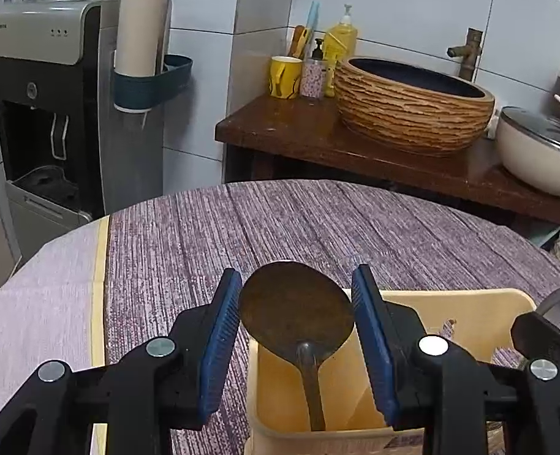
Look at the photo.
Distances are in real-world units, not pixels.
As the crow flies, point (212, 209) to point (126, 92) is 301 millimetres.
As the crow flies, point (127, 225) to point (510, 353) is 400 millimetres.
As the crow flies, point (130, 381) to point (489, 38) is 1162 millimetres.
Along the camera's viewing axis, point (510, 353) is 176 millimetres out.
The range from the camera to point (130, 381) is 71 millimetres.
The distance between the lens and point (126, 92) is 591 millimetres.
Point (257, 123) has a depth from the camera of 779 millimetres.
